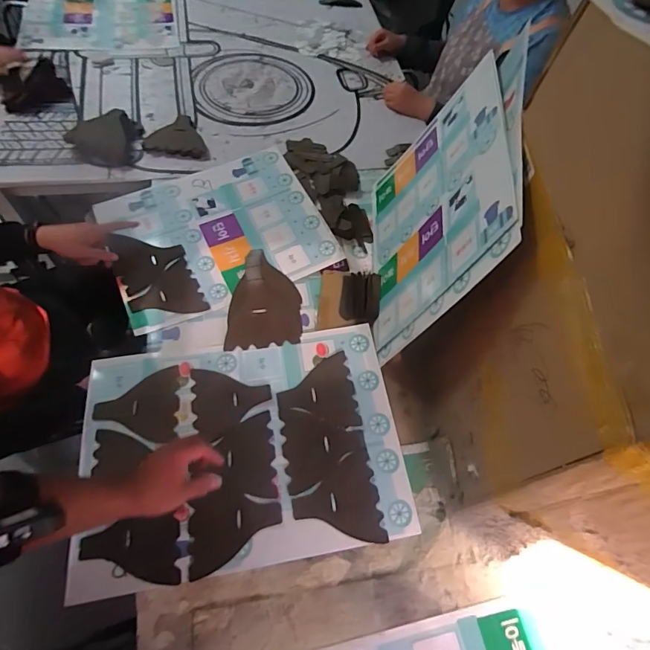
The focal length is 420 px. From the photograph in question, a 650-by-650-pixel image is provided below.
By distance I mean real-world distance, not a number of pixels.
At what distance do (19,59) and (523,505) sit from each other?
1522mm

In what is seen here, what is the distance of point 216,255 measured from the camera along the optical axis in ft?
2.946

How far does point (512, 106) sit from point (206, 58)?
1058mm

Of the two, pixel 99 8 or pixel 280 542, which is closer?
pixel 280 542

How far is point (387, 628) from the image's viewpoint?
0.579m

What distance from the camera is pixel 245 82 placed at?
4.135 feet

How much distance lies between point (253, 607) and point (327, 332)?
1.496 feet

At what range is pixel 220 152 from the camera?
1.083 m

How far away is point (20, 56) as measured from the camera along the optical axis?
3.637 feet

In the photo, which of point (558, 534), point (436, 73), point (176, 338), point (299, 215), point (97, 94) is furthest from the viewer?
point (436, 73)

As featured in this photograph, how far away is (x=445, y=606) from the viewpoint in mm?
596

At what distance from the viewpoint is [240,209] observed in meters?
0.963

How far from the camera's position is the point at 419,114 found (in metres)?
1.218

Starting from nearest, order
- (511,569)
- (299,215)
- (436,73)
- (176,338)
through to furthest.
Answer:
(511,569) → (176,338) → (299,215) → (436,73)

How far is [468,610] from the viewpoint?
0.594 metres

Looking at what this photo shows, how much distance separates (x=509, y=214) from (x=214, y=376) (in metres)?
0.544

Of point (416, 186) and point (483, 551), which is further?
point (416, 186)

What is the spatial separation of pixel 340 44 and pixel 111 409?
1.383 meters

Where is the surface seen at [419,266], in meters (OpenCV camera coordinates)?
(0.165, -0.102, 0.733)

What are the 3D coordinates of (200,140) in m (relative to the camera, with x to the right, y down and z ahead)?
(-0.316, -0.468, 1.061)

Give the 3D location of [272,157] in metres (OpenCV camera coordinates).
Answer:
(-0.130, -0.416, 1.036)

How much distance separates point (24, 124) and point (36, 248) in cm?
47.1

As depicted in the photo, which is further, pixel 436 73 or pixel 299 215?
pixel 436 73
